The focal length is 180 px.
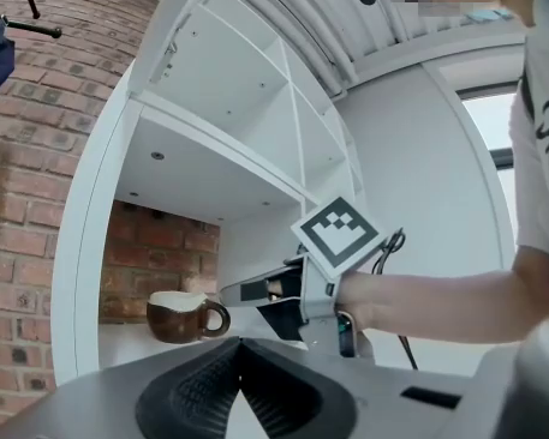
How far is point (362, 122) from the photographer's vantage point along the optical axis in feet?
4.568

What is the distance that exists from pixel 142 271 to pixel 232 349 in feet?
1.229

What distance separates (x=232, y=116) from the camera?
514 mm

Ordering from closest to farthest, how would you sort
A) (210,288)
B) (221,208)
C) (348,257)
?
(348,257) < (221,208) < (210,288)

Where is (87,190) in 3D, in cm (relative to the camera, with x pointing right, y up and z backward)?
(-12.1, 2.5, -8.2)

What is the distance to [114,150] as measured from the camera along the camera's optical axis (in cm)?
10.2

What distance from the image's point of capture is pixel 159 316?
186 millimetres

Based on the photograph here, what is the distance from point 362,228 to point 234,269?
0.281 meters

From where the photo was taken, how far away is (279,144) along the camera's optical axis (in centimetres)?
38.6

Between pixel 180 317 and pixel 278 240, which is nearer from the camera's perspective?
pixel 180 317

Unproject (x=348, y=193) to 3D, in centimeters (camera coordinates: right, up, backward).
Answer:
(28.1, 10.1, -69.0)

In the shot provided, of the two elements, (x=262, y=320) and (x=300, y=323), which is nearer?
(x=300, y=323)

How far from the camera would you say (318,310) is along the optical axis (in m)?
0.151

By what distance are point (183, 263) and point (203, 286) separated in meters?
0.090

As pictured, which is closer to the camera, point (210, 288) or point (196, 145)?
point (196, 145)

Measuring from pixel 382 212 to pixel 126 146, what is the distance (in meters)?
1.319

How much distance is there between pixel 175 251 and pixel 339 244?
1.297 feet

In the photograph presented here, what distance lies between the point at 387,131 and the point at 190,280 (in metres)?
1.583

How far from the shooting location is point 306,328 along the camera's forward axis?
162 mm

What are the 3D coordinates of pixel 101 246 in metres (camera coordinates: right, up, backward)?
(-0.112, -0.014, -0.085)

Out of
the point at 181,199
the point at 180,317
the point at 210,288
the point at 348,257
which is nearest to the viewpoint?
the point at 348,257

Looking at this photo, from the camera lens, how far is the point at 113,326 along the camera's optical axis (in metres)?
0.196

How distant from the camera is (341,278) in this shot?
0.537 feet
